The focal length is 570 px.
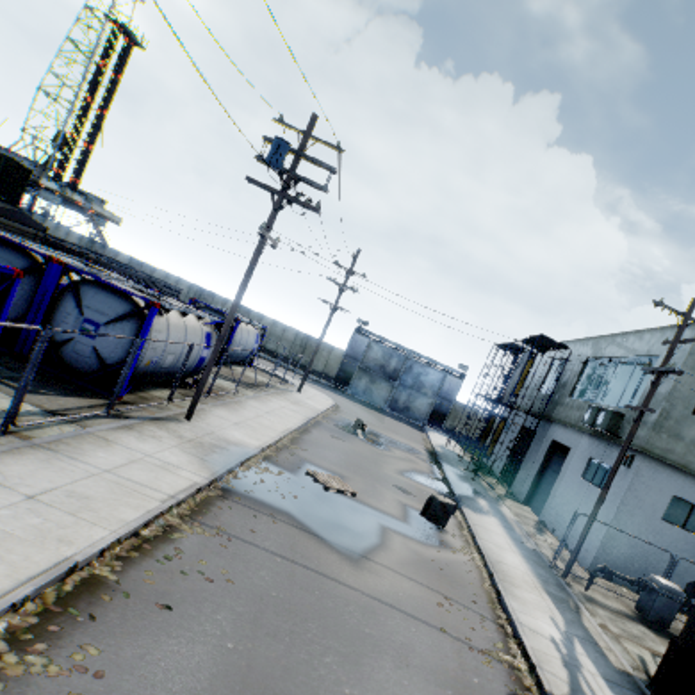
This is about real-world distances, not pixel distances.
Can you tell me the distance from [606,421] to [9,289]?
784 inches

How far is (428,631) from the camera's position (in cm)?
1016

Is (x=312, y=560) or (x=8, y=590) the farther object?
(x=312, y=560)

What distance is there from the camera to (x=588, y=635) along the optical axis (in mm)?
12832

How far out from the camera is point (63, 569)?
296 inches

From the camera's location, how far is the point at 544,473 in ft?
97.5

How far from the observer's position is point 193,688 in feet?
21.0

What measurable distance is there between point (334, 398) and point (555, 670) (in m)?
35.6

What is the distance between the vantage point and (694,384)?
19.2 metres

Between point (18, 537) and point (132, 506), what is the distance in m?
2.42

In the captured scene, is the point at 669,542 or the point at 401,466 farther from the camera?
the point at 401,466

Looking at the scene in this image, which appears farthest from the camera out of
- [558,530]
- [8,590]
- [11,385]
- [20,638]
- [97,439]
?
[558,530]

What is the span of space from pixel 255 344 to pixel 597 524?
2450 cm

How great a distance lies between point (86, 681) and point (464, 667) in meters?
6.17

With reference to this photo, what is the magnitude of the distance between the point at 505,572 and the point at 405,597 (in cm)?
530

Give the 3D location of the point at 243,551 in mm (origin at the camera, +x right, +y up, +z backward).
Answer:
(-1912, -3874, -10597)

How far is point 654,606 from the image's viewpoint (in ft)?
53.3

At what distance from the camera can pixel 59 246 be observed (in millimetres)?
28323

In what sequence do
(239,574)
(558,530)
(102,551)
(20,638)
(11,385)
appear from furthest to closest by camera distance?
(558,530), (11,385), (239,574), (102,551), (20,638)

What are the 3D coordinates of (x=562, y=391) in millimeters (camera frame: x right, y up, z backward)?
(12444, -2617, -31598)

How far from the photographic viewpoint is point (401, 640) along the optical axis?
9.41 metres

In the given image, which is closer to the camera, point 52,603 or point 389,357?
point 52,603

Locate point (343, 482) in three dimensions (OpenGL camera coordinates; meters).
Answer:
(-0.08, -4.48, -18.38)
